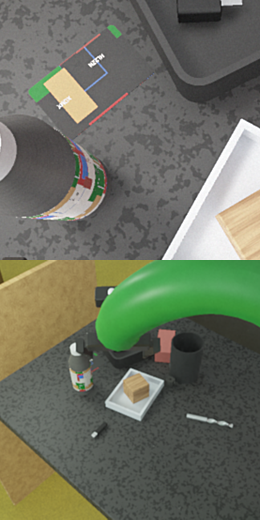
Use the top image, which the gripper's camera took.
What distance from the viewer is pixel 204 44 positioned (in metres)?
0.301

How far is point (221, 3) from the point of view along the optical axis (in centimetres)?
28.9

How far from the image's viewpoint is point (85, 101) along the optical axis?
0.308 metres

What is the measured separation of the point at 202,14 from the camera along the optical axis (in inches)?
11.52

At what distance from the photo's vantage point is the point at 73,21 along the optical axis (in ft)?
1.077

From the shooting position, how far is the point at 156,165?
28.6cm

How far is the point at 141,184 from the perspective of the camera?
0.284m
